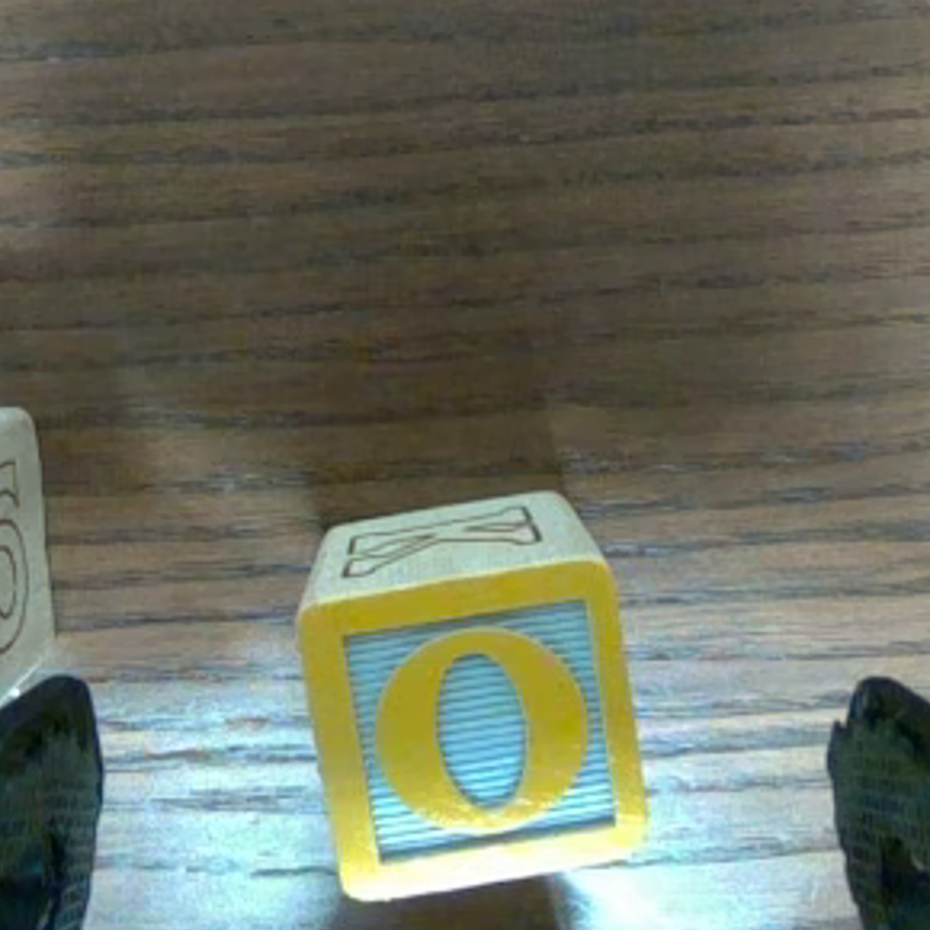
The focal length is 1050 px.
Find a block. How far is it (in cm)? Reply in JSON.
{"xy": [456, 623], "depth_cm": 9.4}
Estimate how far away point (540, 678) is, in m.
0.094
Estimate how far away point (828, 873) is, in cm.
13.0
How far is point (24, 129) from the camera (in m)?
0.118
